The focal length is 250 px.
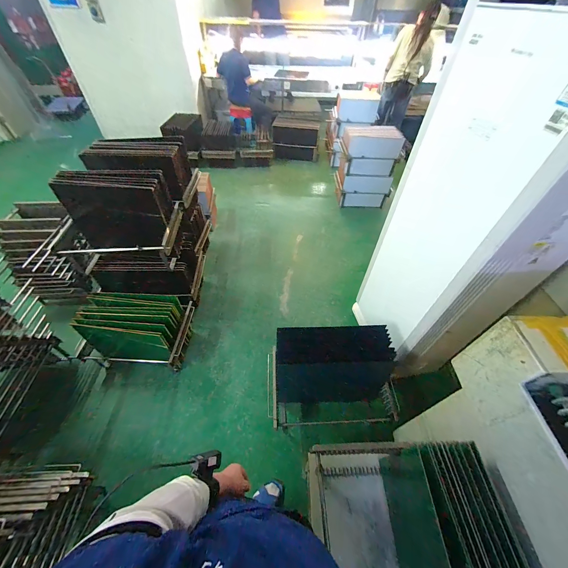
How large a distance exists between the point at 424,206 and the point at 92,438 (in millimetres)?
1946

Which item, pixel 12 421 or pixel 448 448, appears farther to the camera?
pixel 12 421

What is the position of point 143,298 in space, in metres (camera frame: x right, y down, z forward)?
(-0.874, 0.092, 1.570)

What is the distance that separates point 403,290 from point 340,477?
2.981 feet

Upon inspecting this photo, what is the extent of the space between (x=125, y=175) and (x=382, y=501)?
1.776 m

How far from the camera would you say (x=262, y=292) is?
2.089 meters

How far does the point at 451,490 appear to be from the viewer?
1.875 feet

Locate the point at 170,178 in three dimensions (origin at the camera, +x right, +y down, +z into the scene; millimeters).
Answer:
(-759, -706, 1691)

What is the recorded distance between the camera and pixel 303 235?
8.638 feet

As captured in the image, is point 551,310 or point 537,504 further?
point 551,310

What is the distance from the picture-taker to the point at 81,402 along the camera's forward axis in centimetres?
138.6

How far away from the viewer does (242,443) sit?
1.295 metres

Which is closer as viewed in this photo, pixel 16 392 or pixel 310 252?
pixel 16 392

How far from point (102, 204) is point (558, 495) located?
2268mm

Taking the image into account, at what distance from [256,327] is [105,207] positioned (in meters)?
1.284

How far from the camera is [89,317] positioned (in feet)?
4.525

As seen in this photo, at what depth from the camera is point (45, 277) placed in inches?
57.48

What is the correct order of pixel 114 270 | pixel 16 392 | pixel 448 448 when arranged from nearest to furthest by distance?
pixel 448 448 < pixel 16 392 < pixel 114 270

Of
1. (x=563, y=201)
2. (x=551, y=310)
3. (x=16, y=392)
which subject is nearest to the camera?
(x=563, y=201)

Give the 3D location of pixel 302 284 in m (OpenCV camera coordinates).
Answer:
(0.151, 0.001, 2.069)

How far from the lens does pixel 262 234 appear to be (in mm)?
2745

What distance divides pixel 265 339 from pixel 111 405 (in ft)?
3.048

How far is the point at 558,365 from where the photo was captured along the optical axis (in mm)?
528
